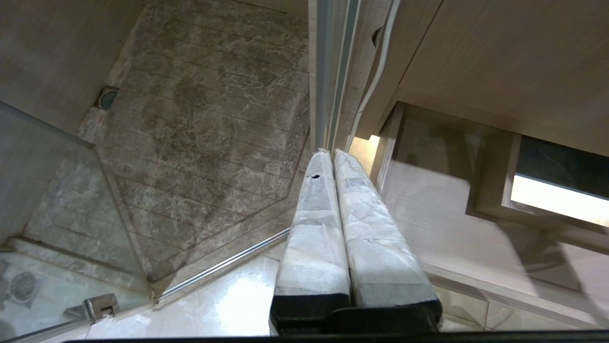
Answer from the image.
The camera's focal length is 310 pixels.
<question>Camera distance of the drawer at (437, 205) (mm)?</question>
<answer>779 millimeters.</answer>
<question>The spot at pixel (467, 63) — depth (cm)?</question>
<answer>45.7 centimeters.</answer>
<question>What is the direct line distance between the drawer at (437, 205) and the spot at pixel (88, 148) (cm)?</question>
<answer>105.7 centimeters.</answer>
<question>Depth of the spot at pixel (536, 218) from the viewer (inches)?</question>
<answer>26.5 inches.</answer>
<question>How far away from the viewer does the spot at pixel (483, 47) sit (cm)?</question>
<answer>41.7 centimeters.</answer>
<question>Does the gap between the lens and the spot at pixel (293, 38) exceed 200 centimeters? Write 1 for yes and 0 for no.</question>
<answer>0</answer>
